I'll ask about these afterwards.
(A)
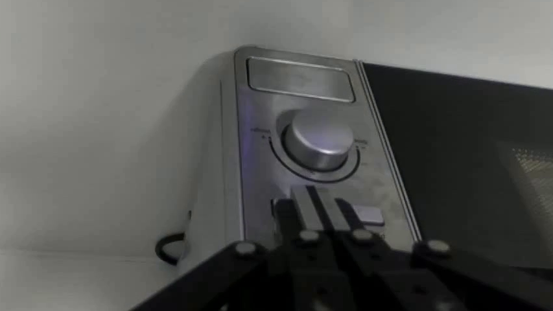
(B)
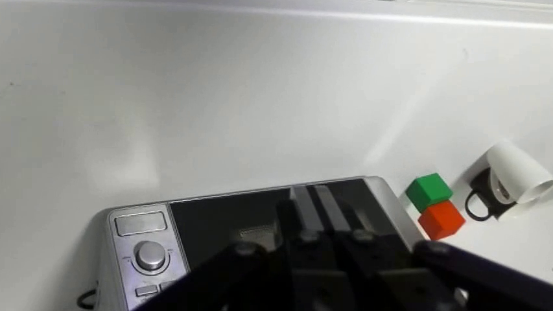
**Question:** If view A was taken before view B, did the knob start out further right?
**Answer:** Yes.

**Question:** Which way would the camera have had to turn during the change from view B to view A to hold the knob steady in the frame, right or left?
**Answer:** Right.

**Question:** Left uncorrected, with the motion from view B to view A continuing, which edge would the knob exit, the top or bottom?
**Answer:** Top.

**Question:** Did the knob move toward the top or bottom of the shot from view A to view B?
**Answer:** Bottom.

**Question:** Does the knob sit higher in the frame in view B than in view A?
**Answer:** No.

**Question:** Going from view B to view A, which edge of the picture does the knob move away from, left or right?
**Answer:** Left.

